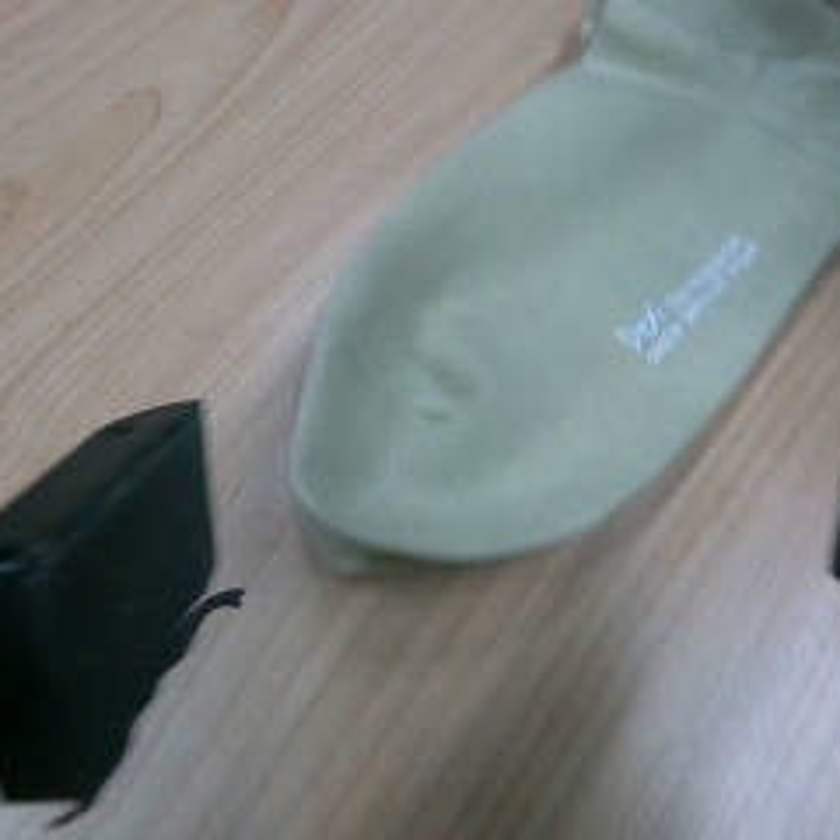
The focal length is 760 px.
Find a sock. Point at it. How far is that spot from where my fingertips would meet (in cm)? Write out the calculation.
Where the fingertips would meet: at (520, 471), depth ~ 11.4 cm
Sock: at (572, 288), depth ~ 16.7 cm
Forward = object depth - fingertip depth = 16.7 - 11.4 = 5.3 cm
Right of the fingertips ~ 1.6 cm
Down from the fingertips ~ -3.6 cm
Total distance = sqrt(forward**2 + right**2 + down**2) = sqrt(5.3**2 + 1.6**2 + (-3.6)**2) = 6.6 cm
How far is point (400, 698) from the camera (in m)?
0.13
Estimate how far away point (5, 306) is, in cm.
16.2
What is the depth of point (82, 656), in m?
0.07
